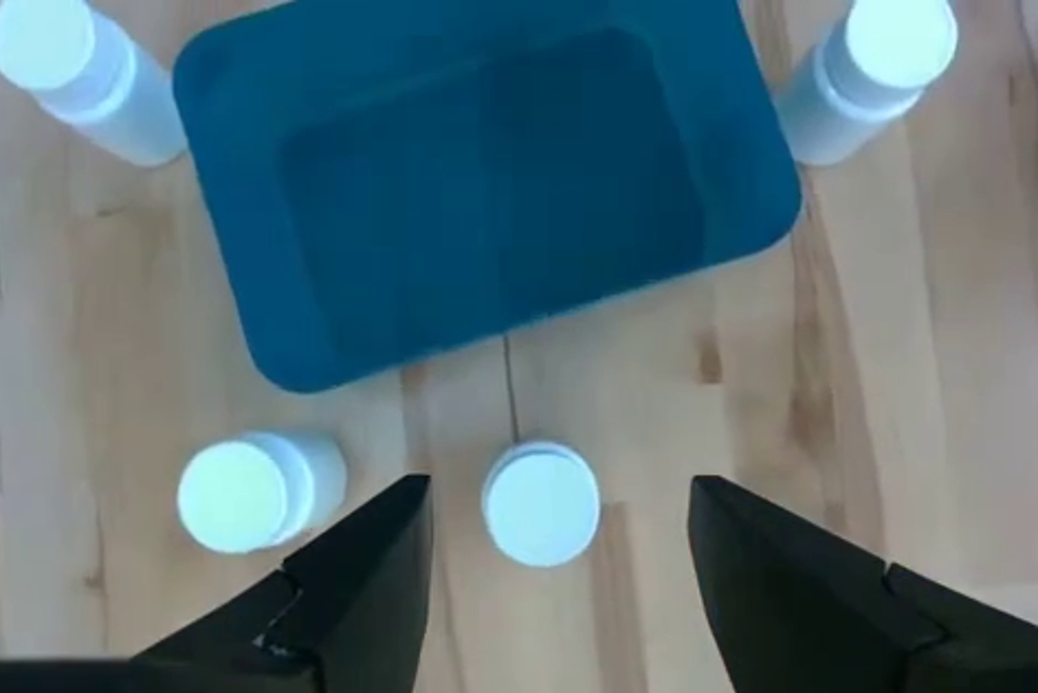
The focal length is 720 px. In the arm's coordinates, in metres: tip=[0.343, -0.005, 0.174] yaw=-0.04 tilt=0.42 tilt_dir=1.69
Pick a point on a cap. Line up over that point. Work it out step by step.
Cap: pixel (539, 487)
Where the gripper would land: (567, 473)
Offset right in the image ≈ -0.009 m
Offset up in the image ≈ -0.004 m
Image right, in the arm's axes = (cos(yaw), sin(yaw)) = (cos(-0.04), sin(-0.04)) = (0.999, -0.040)
Image up, in the arm's axes = (-sin(yaw), cos(yaw)) = (0.040, 0.999)
Move = offset right * image right + offset up * image up = -0.009 * (0.999, -0.040) + (-0.004) * (0.040, 0.999) = (-0.009, -0.004) m
Target = tip + move = (0.343, -0.005) + (-0.009, -0.004) = (0.334, -0.009) m
Distance to move = sqrt((-0.009)^2 + (-0.004)^2) = 0.010 m
Lined up already (within 0.02 m)? 0.010 < 0.02, so yes
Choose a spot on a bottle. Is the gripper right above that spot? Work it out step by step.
Bottle: pixel (867, 73)
Where the gripper would land: (567, 473)
Offset right in the image ≈ 0.095 m
Offset up in the image ≈ 0.128 m
Image right, in the arm's axes = (cos(yaw), sin(yaw)) = (cos(-0.04), sin(-0.04)) = (0.999, -0.040)
Image up, in the arm's axes = (-sin(yaw), cos(yaw)) = (0.040, 0.999)
Move = offset right * image right + offset up * image up = 0.095 * (0.999, -0.040) + 0.128 * (0.040, 0.999) = (0.100, 0.124) m
Target = tip + move = (0.343, -0.005) + (0.100, 0.124) = (0.443, 0.119) m
Distance to move = sqrt(0.100^2 + 0.124^2) = 0.159 m
Lined up (within 0.02 m)? 0.159 >= 0.02, so no
